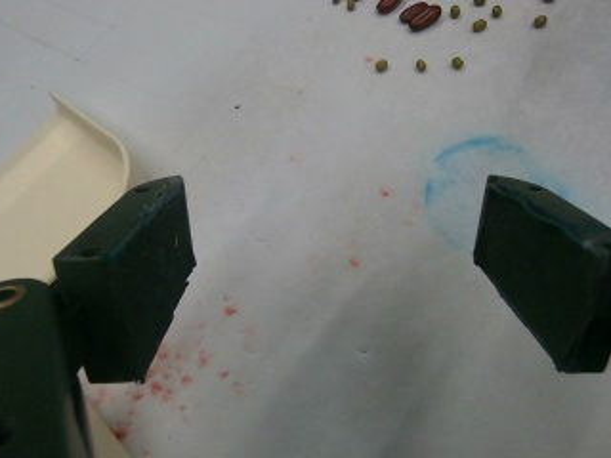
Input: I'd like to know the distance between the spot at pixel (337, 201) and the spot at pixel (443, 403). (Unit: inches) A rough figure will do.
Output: about 3 inches
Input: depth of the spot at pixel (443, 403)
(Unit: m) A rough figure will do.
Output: about 0.11 metres
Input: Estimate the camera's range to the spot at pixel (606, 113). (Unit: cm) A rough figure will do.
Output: about 14 centimetres
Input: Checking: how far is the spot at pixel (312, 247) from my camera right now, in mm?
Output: about 148 millimetres
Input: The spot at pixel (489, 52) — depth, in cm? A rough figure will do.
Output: about 17 centimetres
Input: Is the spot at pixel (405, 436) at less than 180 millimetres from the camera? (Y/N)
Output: Y
